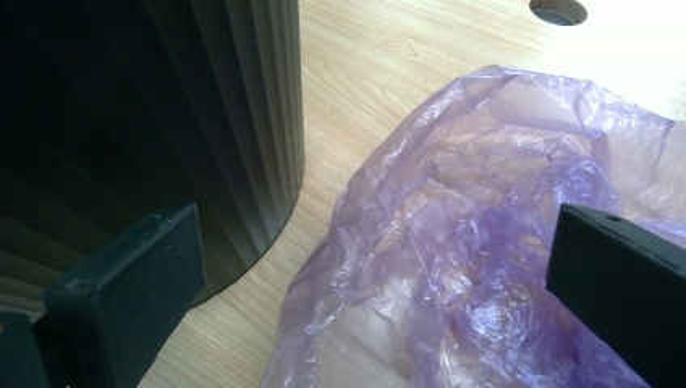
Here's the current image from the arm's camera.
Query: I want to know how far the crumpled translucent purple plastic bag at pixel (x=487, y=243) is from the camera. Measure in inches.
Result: 7.3 inches
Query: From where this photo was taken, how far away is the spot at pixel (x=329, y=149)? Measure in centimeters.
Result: 23.3 centimeters
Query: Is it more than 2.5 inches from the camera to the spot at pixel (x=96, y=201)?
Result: Yes
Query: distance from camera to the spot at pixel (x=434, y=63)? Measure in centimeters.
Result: 27.6 centimeters
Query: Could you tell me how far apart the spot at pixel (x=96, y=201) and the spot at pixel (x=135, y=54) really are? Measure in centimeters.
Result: 4.4 centimeters
